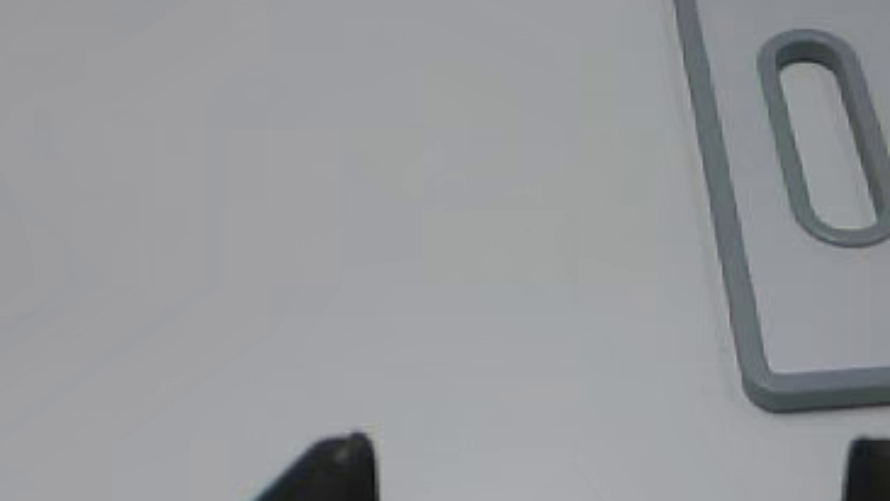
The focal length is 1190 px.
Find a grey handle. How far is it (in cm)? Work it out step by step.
Location: (818, 49)
Edge pixels: (780, 154), (879, 122)
Span in the image = sqrt((879 - 780)**2 + (154 - 122)**2) = 104 px
Real span ~ 4.1 cm
Depth = focal length * real span / span in the image = 1190 * 4.1 / 104 = 46.9 cm
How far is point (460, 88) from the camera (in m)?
0.48
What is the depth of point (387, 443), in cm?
38.2
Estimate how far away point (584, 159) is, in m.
0.46
